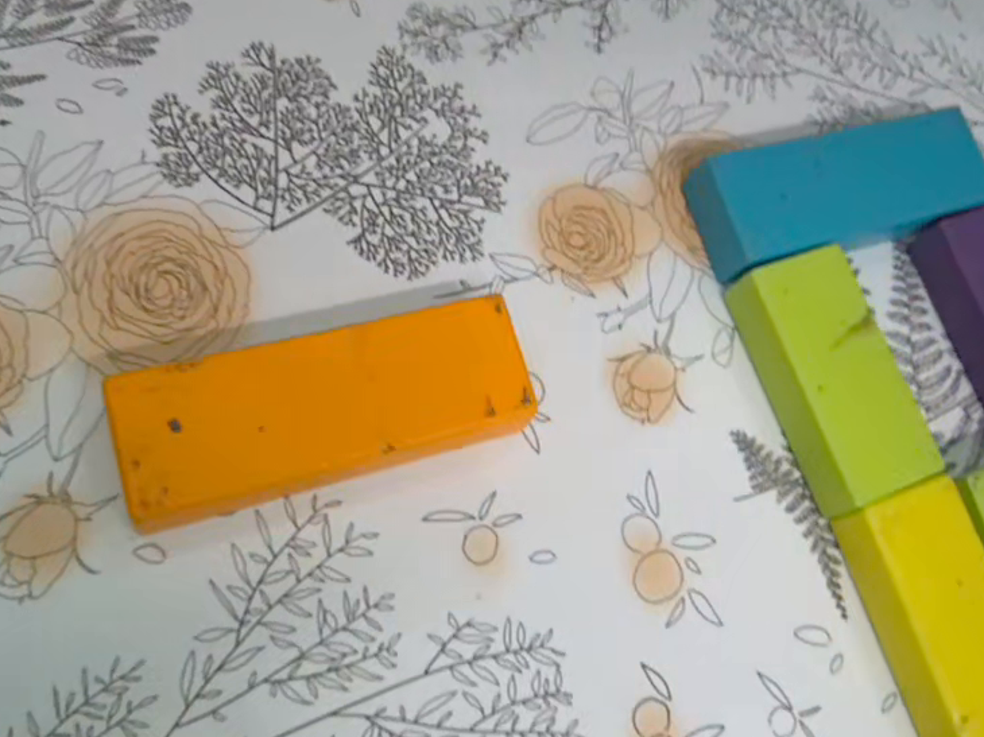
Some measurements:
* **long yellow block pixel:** (973, 693)
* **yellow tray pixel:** not in the image
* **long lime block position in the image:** (828, 376)
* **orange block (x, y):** (316, 412)
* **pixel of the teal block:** (844, 189)
